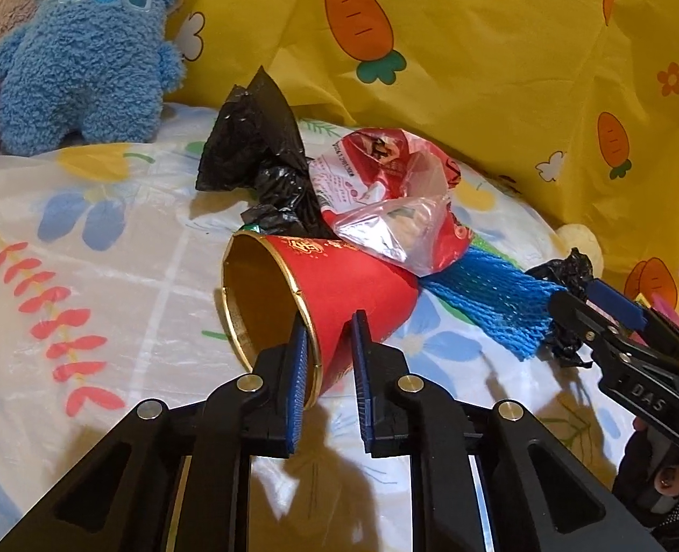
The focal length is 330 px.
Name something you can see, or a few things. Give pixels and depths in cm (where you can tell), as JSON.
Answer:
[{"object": "twisted black plastic bag", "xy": [254, 146], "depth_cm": 20.2}, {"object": "crumpled red-and-clear plastic wrapper", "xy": [389, 200]}, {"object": "floral plastic-covered table", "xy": [66, 243], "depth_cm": 14.8}, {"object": "purple plush bear", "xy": [1, 6]}]

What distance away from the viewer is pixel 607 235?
588 mm

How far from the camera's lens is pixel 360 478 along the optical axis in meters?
0.132

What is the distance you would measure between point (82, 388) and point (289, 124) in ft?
0.674

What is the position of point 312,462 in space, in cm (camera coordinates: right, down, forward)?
(-1.1, 8.4, 13.0)

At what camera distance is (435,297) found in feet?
0.816

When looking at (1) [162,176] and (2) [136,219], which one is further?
(1) [162,176]

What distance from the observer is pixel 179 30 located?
0.241 m

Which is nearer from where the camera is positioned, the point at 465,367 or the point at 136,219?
the point at 136,219

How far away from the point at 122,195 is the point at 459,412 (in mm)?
231

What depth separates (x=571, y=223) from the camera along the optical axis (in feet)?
1.707

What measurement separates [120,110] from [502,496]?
31.7cm

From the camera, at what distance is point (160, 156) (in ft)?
0.716

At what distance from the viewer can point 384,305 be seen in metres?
0.149

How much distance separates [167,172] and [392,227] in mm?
177

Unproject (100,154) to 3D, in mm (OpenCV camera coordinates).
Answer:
(-183, -88, 189)

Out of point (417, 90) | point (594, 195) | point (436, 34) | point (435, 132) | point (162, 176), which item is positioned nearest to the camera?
point (162, 176)

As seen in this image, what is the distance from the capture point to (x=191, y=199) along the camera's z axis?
0.217 m
